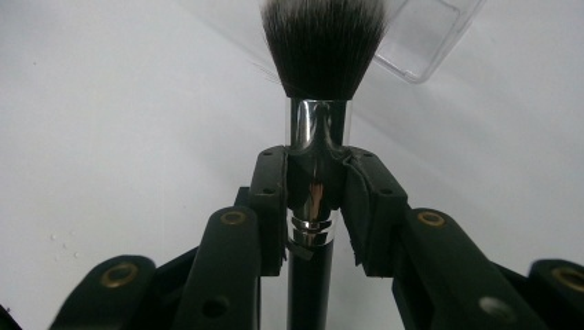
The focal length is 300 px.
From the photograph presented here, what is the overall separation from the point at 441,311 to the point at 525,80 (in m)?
0.187

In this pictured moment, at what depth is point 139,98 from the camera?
21.3cm

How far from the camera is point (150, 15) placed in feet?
0.735

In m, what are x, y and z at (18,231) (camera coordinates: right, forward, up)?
(-0.190, 0.208, -0.047)

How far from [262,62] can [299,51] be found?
0.429 ft

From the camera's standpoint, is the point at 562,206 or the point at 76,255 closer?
the point at 562,206

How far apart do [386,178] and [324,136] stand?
22 mm

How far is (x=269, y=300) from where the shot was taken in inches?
7.02

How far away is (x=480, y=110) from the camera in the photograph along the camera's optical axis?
0.180 m

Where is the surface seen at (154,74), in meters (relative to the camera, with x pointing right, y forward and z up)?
(-0.098, 0.215, 0.065)

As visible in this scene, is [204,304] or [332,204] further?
[332,204]

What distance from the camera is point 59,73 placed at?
22.6 centimetres

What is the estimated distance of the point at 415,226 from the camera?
7.0 centimetres

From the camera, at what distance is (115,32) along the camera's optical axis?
0.226m

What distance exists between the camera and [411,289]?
0.224ft

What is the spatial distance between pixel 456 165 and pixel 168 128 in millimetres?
187

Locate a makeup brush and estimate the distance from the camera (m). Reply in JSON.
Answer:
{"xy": [320, 124], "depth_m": 0.090}

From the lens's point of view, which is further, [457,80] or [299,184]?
[457,80]
